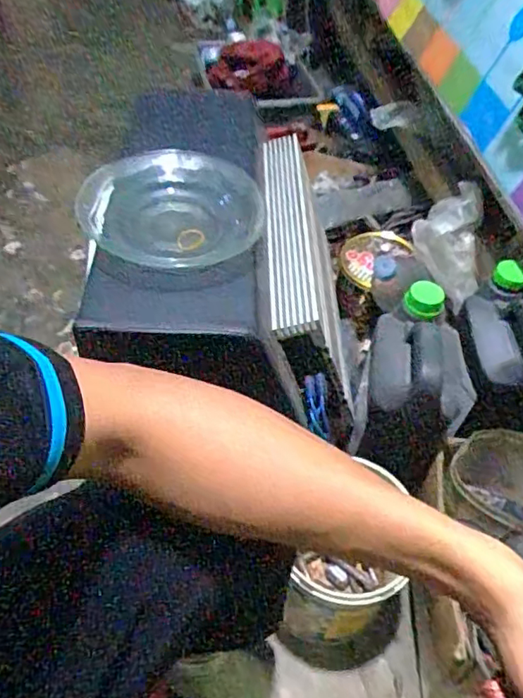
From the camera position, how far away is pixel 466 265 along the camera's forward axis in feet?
2.996

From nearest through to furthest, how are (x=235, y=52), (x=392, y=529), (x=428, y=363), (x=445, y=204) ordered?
(x=392, y=529) → (x=428, y=363) → (x=445, y=204) → (x=235, y=52)

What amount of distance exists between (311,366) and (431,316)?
17.6 centimetres

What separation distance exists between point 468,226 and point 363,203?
33.7 cm

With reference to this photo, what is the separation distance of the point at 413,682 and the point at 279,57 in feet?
4.969

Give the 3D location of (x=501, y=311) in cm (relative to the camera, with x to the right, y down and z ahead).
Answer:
(34.6, -5.3, 80.3)

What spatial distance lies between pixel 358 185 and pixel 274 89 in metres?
0.532

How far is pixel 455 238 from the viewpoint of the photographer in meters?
0.884

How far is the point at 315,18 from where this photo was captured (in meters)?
1.559

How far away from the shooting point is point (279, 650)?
2.329ft

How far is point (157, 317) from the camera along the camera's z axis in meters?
0.668

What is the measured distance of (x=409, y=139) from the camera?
1151 millimetres

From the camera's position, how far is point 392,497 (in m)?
0.312

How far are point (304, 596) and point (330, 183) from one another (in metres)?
0.964

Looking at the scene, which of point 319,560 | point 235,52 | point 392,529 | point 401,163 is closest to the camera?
point 392,529

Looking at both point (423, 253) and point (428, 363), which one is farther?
point (423, 253)

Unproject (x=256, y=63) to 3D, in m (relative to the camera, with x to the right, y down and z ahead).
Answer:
(-0.015, -0.788, 1.542)

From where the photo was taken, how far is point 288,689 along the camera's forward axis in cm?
68.6

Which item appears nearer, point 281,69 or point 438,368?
point 438,368

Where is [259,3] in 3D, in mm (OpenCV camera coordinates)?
(-8, -1082, 1750)

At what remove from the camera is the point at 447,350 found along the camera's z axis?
719 mm

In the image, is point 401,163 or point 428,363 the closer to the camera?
point 428,363

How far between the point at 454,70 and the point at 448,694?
95.5cm
